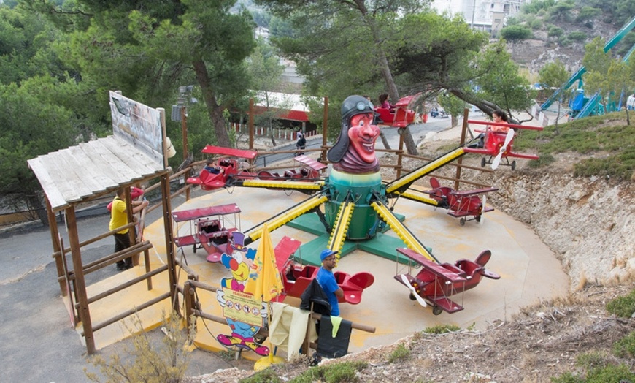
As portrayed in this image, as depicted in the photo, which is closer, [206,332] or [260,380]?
[260,380]

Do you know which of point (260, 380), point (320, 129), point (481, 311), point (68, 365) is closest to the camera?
point (260, 380)

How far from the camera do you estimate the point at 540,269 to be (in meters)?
9.23

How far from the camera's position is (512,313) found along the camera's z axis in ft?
24.5

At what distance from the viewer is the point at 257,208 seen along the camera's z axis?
12062mm

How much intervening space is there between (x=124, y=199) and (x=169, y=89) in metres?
9.33

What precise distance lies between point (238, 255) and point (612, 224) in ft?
23.8

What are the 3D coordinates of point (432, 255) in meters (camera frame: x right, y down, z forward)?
(2.04, 1.13, 8.52)

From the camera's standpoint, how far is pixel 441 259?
31.1ft

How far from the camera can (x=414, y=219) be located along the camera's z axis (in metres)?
11.5

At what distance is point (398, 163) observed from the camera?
1357cm

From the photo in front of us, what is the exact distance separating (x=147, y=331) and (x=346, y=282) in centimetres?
301

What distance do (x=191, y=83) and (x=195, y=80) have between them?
258mm

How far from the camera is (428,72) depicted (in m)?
19.0

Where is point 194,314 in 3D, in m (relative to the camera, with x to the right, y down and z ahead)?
(-1.70, 1.70, 6.65)

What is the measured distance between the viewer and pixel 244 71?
19.0 m

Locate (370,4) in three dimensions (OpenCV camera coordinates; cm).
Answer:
(187, -663, 1703)

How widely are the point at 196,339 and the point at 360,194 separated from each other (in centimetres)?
430

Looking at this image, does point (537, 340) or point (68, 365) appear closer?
point (537, 340)

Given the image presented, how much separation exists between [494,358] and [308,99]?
69.0 ft

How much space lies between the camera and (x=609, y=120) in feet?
47.4

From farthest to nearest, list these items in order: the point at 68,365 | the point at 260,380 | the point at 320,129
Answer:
the point at 320,129, the point at 68,365, the point at 260,380

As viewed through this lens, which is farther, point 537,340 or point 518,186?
point 518,186
